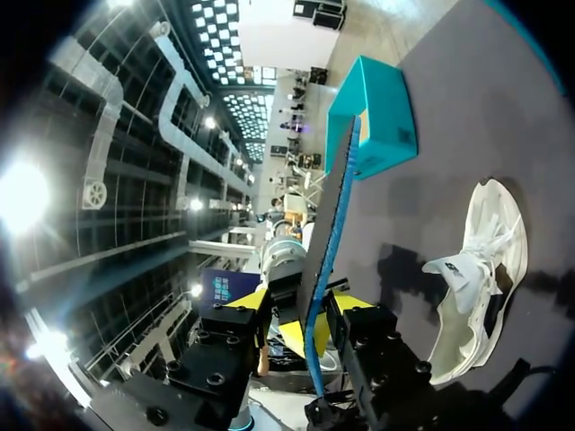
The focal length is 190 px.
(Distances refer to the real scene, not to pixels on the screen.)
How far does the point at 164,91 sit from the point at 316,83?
4555 millimetres

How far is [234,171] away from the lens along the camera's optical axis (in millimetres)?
7482

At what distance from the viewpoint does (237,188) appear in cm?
752.6

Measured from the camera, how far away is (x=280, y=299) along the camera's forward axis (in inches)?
8.66

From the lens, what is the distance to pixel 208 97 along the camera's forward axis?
5602mm

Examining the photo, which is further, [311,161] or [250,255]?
[250,255]

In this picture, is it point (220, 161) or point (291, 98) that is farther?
point (220, 161)

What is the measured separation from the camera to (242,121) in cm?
692.3

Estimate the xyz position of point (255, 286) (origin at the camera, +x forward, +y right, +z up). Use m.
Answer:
(1.789, -0.447, -0.666)

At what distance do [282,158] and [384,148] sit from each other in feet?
22.260

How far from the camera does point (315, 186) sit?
14.836 ft

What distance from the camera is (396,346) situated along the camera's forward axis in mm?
60

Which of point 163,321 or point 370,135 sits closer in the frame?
point 370,135

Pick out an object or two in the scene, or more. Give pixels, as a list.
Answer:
- insole (334,206)

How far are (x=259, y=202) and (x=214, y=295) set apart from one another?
5.582 meters

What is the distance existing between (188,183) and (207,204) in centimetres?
122.5

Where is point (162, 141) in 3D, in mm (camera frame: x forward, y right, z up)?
(4146, -4090, 2356)

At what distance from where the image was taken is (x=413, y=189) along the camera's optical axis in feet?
1.290
